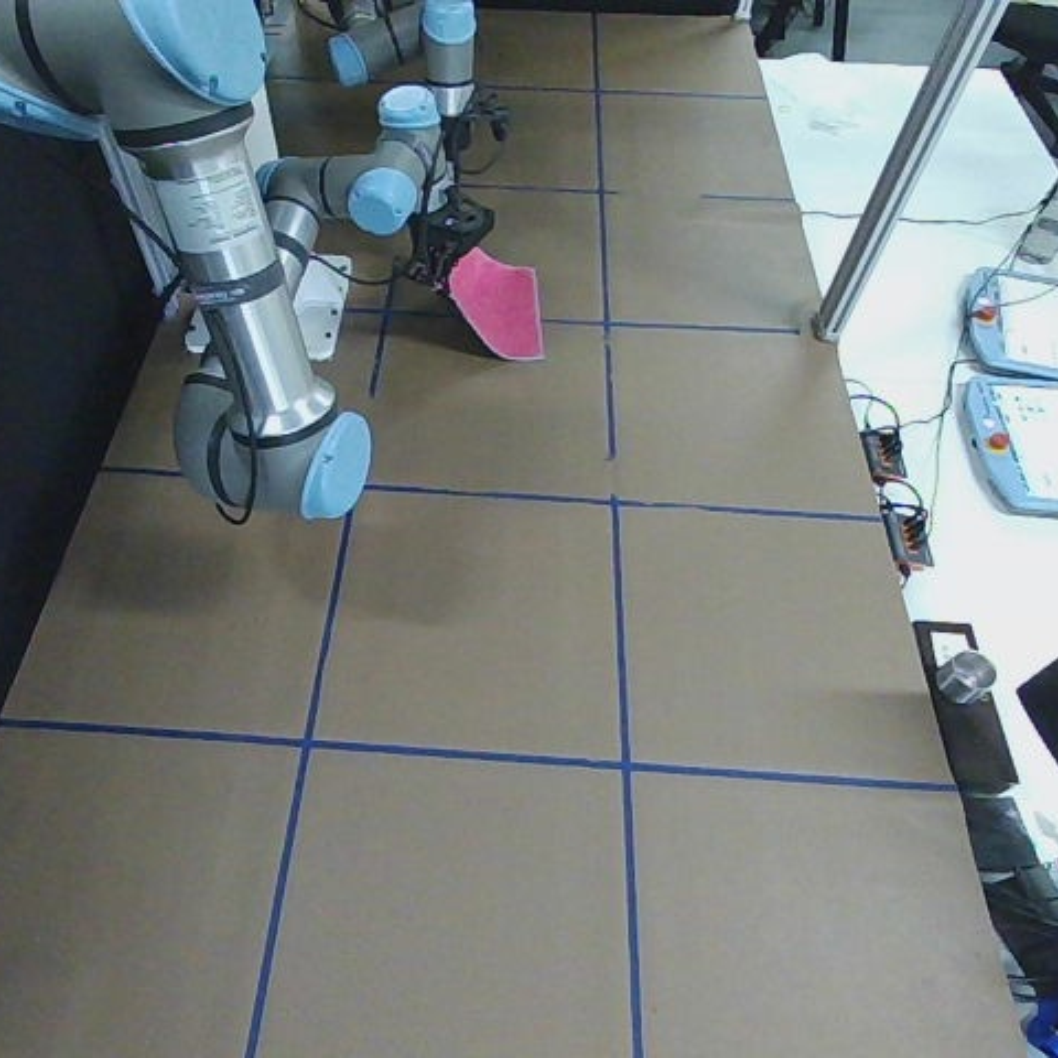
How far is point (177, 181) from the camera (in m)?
0.668
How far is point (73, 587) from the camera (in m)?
1.148
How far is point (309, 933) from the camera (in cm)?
90.1
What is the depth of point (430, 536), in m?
1.195
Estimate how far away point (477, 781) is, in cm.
99.4
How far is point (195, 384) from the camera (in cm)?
93.0
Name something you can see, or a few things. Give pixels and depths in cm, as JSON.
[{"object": "aluminium frame post", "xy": [884, 221], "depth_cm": 123.3}, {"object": "silver metal cylinder", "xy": [964, 677], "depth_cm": 108.1}, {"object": "black power strip", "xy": [882, 446], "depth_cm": 138.1}]
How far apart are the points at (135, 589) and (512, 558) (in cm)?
53.6
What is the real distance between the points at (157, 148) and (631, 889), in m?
0.882
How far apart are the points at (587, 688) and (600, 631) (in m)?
0.087
